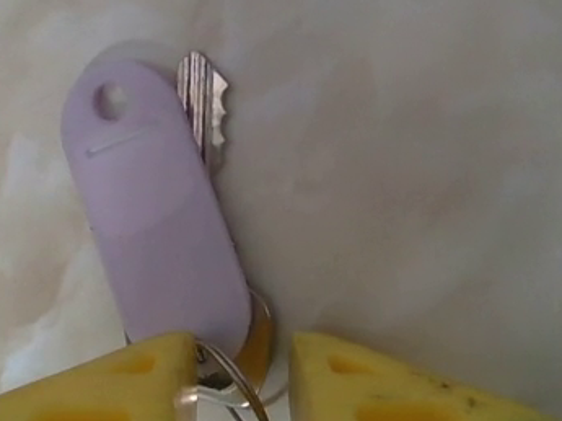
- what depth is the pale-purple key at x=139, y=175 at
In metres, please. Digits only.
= 0.099
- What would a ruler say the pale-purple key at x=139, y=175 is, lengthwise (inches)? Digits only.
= 1.8
